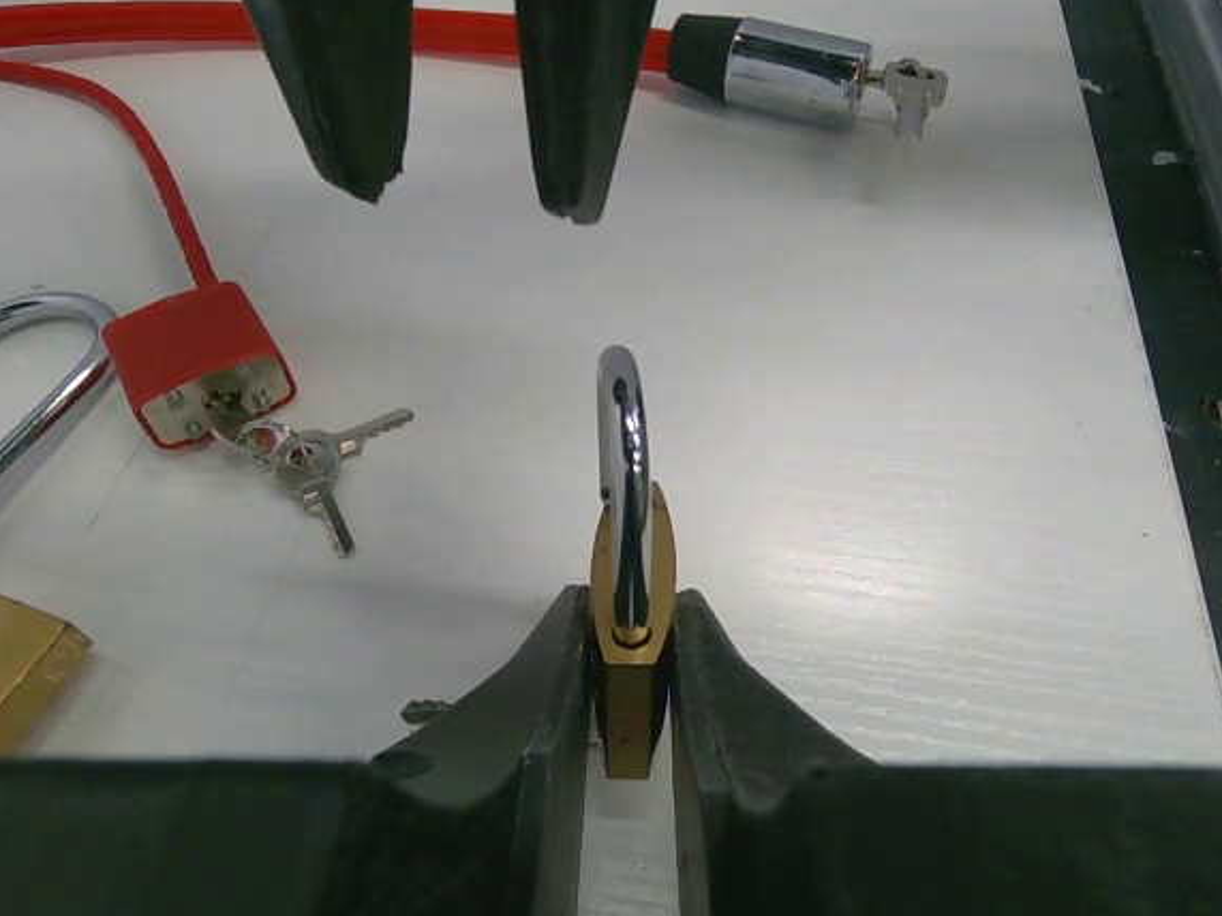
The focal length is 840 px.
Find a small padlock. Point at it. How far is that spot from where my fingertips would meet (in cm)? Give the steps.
Where the fingertips would meet: pixel (630, 606), depth ≈ 14.9 cm
Small padlock: pixel (197, 352), depth ≈ 18.6 cm
Forward = object depth − fingertip depth = 18.6 − 14.9 = 3.7 cm
Right of the fingertips ≈ -9.8 cm
Down from the fingertips ≈ -5.3 cm
Total distance = √(forward² + right² + down²) = √(3.7² + (-9.8)² + (-5.3)²) = 11.7 cm
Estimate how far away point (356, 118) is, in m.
0.085
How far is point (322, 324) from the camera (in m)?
0.215
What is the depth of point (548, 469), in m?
0.189
